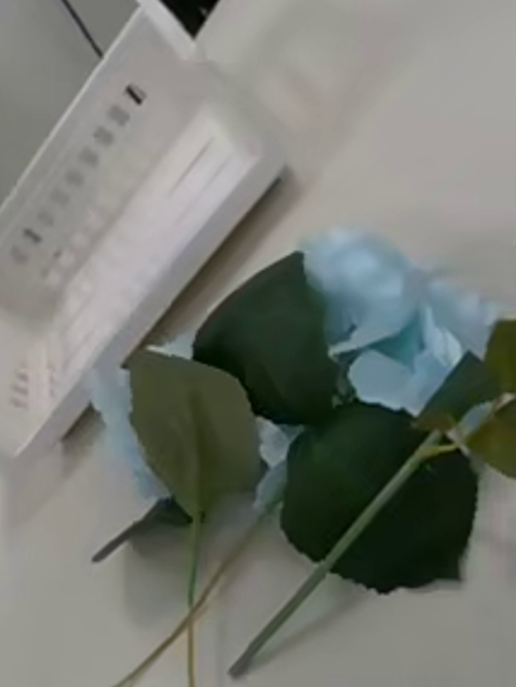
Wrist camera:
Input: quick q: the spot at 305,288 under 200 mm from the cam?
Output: nope
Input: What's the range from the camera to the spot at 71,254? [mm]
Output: I'd estimate 962 mm.
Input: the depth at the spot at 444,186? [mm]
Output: It's about 559 mm away.
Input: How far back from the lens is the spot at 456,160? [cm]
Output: Roughly 56.4 cm from the viewpoint.
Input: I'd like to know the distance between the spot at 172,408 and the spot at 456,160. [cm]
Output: Just about 21.8 cm.
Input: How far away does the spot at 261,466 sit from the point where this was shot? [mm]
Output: The spot at 261,466 sits about 507 mm away.
